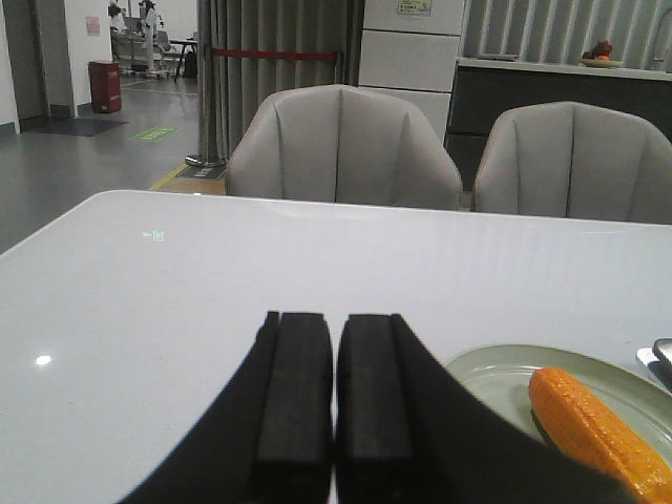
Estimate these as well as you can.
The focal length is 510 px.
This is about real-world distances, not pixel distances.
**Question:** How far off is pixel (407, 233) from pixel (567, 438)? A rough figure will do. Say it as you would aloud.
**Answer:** Four hundred fifty-six millimetres

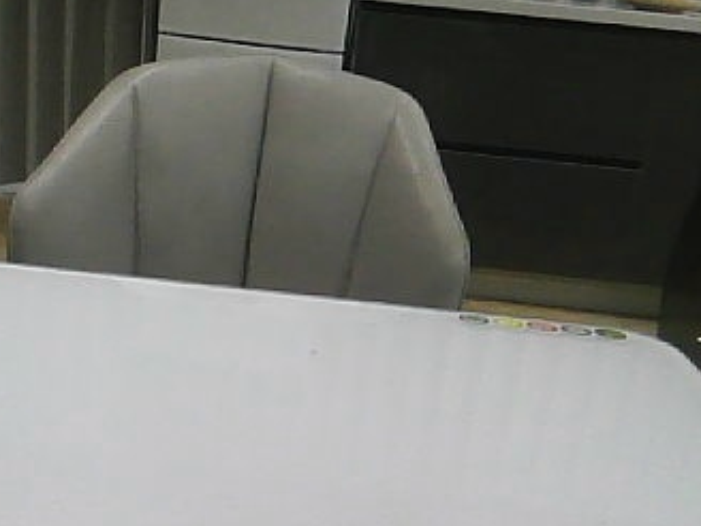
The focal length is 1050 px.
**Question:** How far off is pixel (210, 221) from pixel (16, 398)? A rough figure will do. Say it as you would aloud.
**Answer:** Five hundred seventy millimetres

